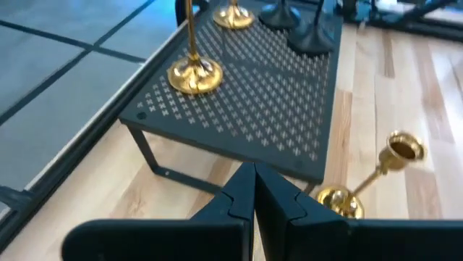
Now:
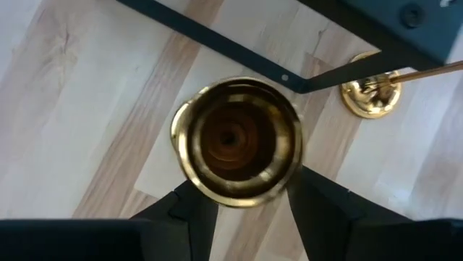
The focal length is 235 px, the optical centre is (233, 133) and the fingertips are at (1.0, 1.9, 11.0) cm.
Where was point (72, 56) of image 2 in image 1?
[141, 212]
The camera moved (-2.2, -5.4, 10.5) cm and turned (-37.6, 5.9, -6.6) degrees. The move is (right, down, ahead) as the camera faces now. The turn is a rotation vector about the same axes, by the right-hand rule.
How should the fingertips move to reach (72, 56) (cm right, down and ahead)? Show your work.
In image 1: (141, 212)
Lens distortion: small
Corrected for the turn = (141, 212) rotated by (37.6, -5.9, 6.6) degrees = (110, 38)
Disparity in x = 110 - 72 = 38 px
Pixels from centre = 110 - 233 = -123 px
Depth = (focal length * move right - pixels from centre * move ahead) / disparity = (235 * (-2.2) - (-123) * 10.5) / 38 = (-517 - (-1291.5)) / 38 = 774.5 / 38 = 20.4 cm
Right of the camera = (x - centre x) * depth / focal length = (72 - 233) * 20.4 / 235 = -14.0 cm
Down from the camera = (y - centre y) * depth / focal length = (56 - 133) * 20.4 / 235 = -6.7 cm
Offset = (right, down, depth) - fingertips = (-14.0, -6.7, 20.4) - (1.0, 1.9, 11.0) = (-15.0, -8.6, 9.4) cm
Between the fingers? no
